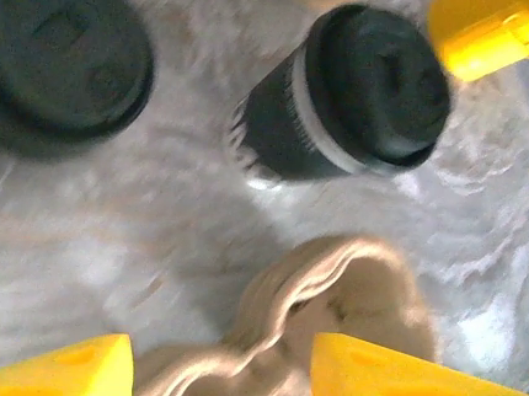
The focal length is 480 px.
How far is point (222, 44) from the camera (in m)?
0.34
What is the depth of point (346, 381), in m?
0.07
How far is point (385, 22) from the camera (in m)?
0.23
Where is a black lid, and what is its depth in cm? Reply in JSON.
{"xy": [386, 94], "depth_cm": 21.9}
